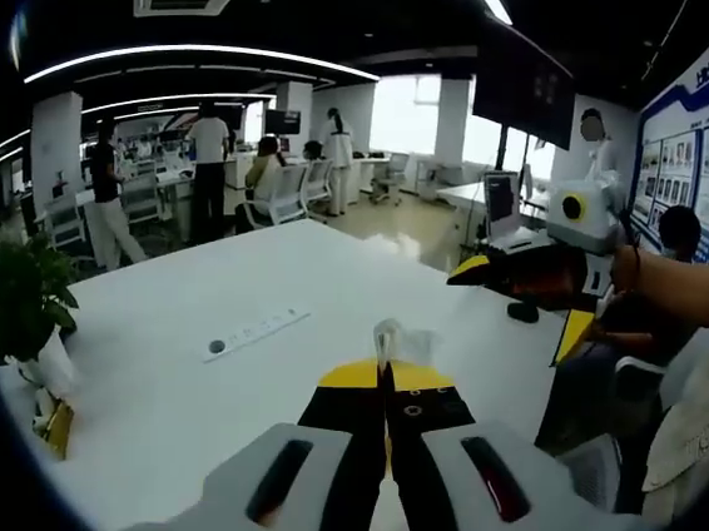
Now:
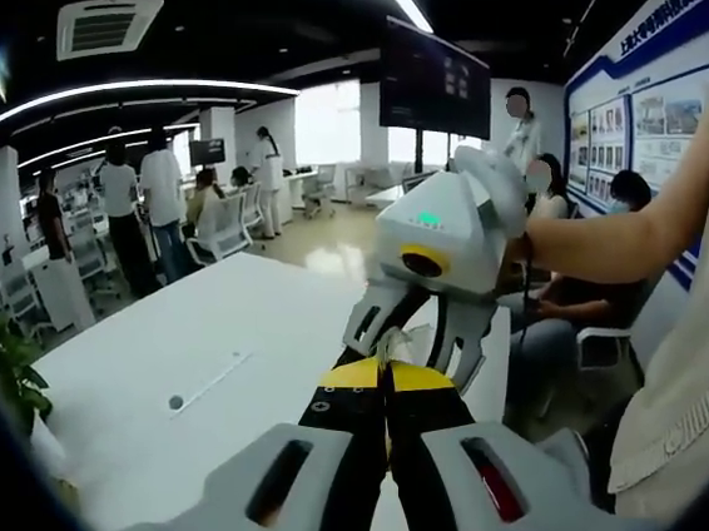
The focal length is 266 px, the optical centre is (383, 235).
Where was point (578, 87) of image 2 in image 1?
[653, 114]
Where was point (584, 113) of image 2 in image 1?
[657, 142]
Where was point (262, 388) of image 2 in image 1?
[312, 349]
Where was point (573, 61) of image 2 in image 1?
[650, 87]
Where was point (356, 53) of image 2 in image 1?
[441, 48]
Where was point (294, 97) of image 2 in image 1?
[375, 82]
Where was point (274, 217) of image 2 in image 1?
[342, 196]
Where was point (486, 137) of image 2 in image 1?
[566, 147]
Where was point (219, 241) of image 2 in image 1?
[278, 207]
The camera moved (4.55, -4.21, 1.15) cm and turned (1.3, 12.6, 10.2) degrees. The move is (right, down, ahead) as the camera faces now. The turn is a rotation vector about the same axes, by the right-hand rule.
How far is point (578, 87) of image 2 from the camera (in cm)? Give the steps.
Match in image 1: (653, 114)
Lens distortion: too large to triangulate
Depth by eye ≈ 260.7 cm
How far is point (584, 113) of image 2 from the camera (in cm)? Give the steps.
Match in image 1: (657, 142)
Lens distortion: too large to triangulate
Depth by eye ≈ 252.5 cm
